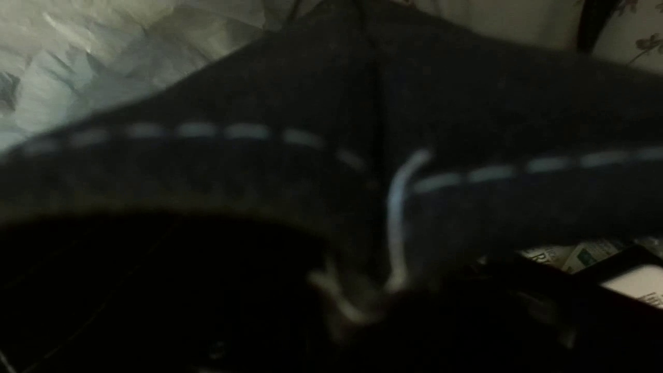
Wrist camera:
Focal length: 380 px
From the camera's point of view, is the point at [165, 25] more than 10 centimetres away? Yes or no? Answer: Yes
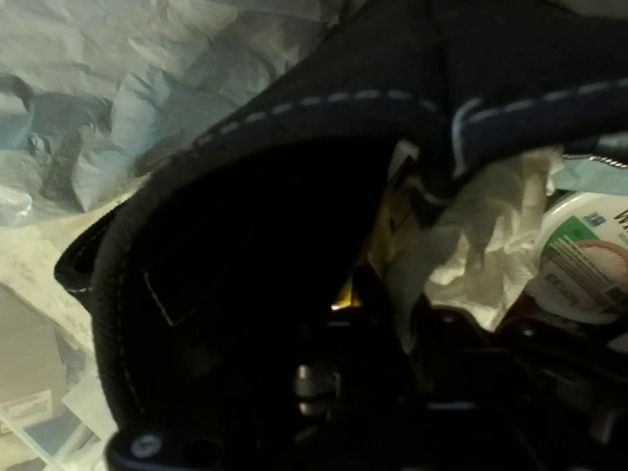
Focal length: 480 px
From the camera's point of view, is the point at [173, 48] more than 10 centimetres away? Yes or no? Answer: Yes
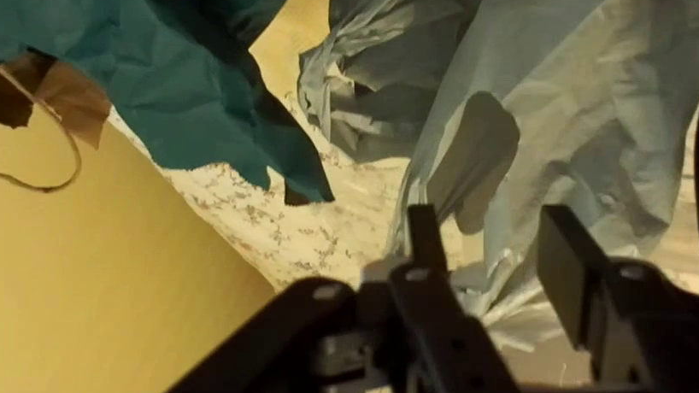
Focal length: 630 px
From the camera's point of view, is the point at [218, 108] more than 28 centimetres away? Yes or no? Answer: Yes
